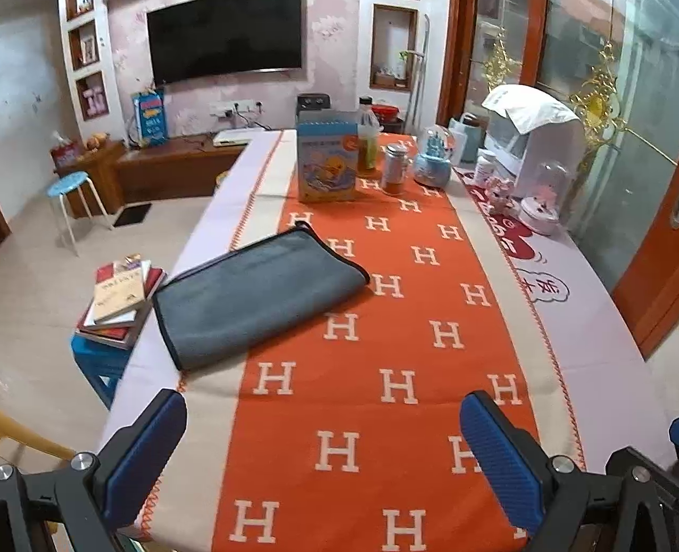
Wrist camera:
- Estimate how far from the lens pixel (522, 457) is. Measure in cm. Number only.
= 6.9
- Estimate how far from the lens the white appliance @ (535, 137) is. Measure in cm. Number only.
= 64.9
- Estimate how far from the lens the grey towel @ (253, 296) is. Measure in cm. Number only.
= 46.2
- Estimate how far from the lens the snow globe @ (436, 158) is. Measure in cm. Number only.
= 74.3
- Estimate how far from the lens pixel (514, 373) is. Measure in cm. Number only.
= 39.8
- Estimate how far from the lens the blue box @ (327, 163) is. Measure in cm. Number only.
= 63.5
